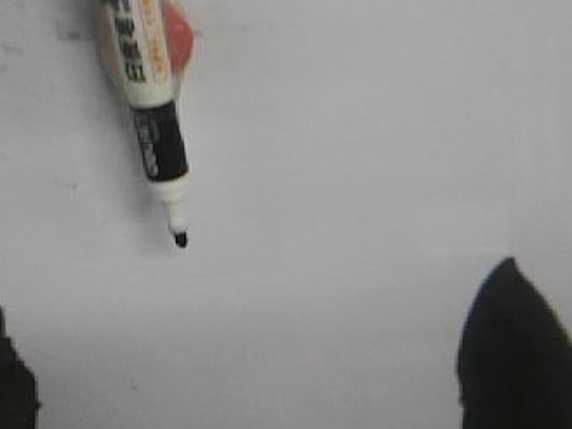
distance from camera to the spot at pixel (508, 164) ... 0.314 m
nearer of the spot at pixel (47, 68) and the spot at pixel (254, 428) ... the spot at pixel (47, 68)
estimated depth of the spot at pixel (218, 96) ... 0.290 m
the spot at pixel (512, 80) z-depth ... 0.297 m
